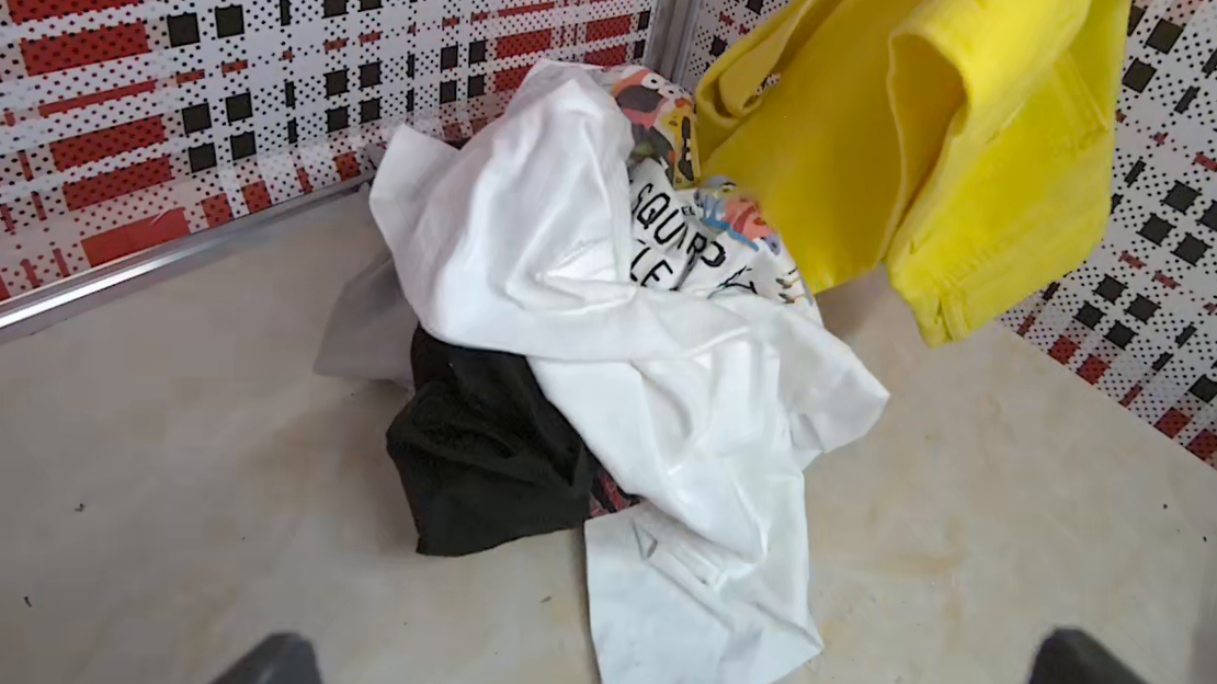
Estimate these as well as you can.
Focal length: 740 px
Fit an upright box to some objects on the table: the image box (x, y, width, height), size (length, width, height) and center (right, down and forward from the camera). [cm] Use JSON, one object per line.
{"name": "black cloth", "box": [387, 327, 246, 229], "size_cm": [12.4, 6.2, 11.5], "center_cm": [-6.1, 7.3, 41.4]}

